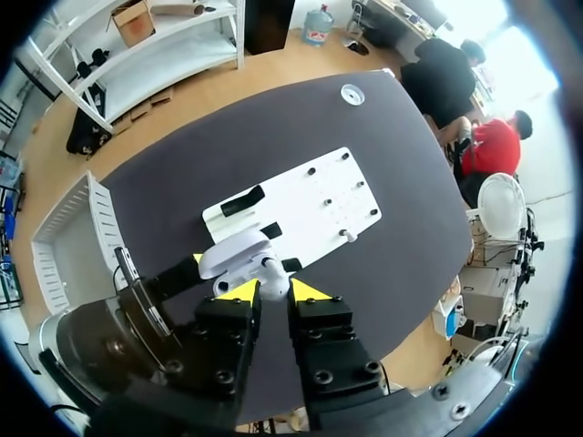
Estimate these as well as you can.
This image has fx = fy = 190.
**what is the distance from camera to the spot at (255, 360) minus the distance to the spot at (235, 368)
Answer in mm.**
By about 230mm.

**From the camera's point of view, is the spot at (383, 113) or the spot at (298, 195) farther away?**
The spot at (383, 113), I'd say.

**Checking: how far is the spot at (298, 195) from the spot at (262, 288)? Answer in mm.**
I'd say 232mm.

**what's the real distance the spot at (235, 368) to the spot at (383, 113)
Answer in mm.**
About 541mm.

